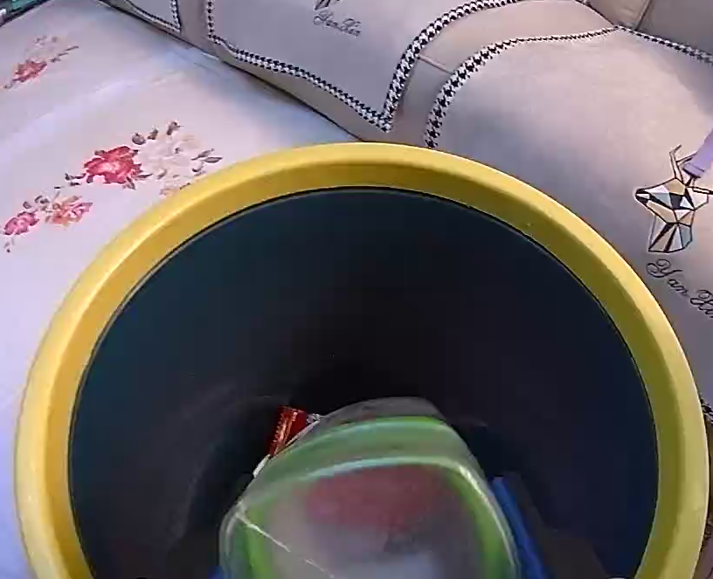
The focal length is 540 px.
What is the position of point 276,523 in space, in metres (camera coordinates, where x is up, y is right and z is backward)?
(-0.039, -0.014, -0.084)

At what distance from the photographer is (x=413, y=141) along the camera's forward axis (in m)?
0.82

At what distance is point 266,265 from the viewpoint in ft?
0.79

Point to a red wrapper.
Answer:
(287, 428)

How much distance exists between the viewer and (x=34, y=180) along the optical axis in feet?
3.20

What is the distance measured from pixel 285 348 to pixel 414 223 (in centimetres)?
10.2

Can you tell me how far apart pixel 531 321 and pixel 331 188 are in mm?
107

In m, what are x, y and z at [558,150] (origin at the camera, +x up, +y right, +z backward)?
(0.184, 0.257, -0.644)

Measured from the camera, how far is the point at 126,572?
15.8 centimetres

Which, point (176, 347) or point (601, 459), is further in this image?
point (176, 347)

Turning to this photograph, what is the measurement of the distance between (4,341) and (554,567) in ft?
2.90

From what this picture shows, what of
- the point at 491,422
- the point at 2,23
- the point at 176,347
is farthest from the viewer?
the point at 2,23

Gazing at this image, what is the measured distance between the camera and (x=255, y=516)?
0.08 m

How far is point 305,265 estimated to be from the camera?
250 millimetres

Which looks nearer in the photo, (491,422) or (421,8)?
(491,422)

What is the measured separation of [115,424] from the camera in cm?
19.0

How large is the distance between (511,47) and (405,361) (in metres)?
0.62

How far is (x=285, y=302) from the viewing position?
26.2 cm
